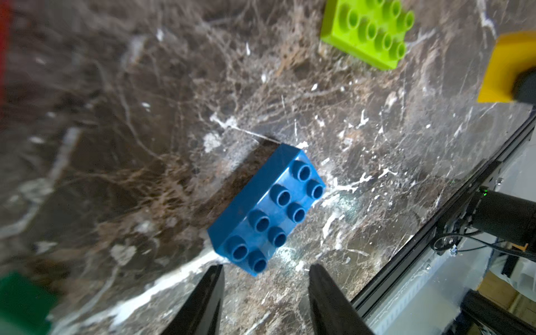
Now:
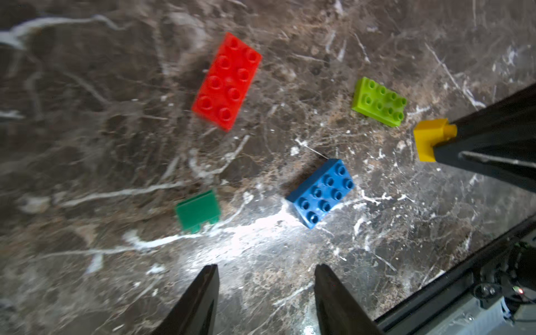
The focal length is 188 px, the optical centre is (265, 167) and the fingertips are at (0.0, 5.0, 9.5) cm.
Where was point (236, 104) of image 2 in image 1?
out of view
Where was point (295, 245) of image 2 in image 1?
[238, 284]
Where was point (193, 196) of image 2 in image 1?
out of view
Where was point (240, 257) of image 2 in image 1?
out of view
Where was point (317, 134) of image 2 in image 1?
[256, 100]
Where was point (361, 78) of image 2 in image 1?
out of view
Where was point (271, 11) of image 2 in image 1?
out of view
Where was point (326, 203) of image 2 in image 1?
[278, 234]
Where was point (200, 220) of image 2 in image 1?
out of view
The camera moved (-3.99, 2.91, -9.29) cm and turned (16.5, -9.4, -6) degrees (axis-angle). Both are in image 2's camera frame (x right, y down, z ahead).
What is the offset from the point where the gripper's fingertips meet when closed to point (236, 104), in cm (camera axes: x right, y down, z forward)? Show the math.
In image 1: out of view, so can't triangulate
Depth by eye: about 14.9 cm
Right of the camera: about -2.3 cm
Down from the camera: about -4.7 cm
From the fingertips = (right, down, depth) - fingertips = (-2.3, -4.7, 14.9) - (0.0, 5.0, 9.5) = (-2.3, -9.7, 5.4) cm
Would the fingertips close on that exact spot? no
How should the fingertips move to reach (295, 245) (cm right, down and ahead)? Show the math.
In image 1: (238, 284)
Lens distortion: small
Without the rotation = (238, 284) rotated by (-16.5, 9.4, 6) degrees = (248, 372)
Disparity in y = 372 - 245 = 127 px
Pixels from centre = 372 - 167 = 205 px
Depth = (focal length * move down - pixels from centre * move ahead) / disparity = (188 * 2.91 - 205 * (-9.29)) / 127 = (547.08 - (-1904.45)) / 127 = 2451.53 / 127 = 19.3 cm
Right of the camera: about 3.0 cm
Down from the camera: about 7.5 cm
From the fingertips = (right, down, depth) - fingertips = (3.0, 7.5, 19.3) - (0.0, 5.0, 9.5) = (3.0, 2.5, 9.8) cm
Would the fingertips close on that exact spot? no
